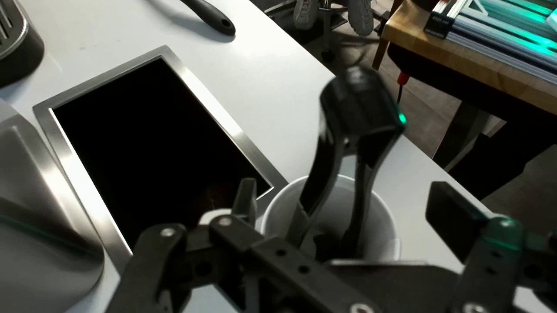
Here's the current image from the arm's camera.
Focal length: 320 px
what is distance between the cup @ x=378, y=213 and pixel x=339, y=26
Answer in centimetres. 170.9cm
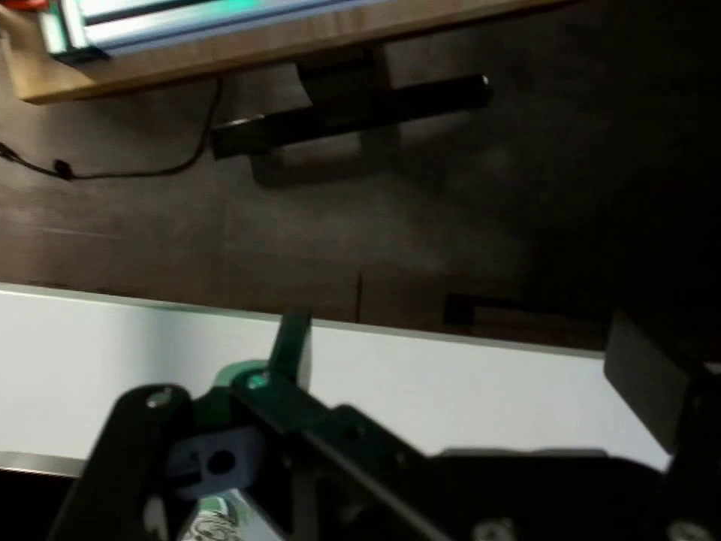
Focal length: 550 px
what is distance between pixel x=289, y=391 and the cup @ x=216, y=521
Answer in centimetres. 40.9cm
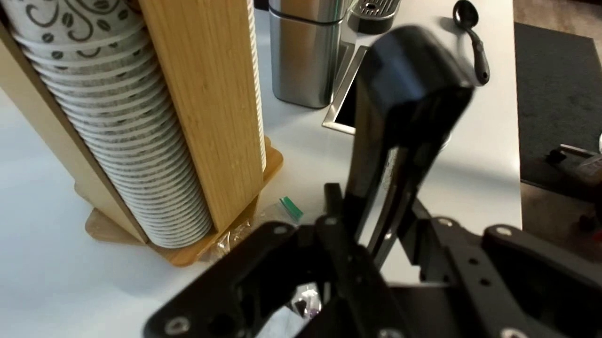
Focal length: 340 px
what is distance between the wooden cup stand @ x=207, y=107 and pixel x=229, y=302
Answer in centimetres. 24.6cm
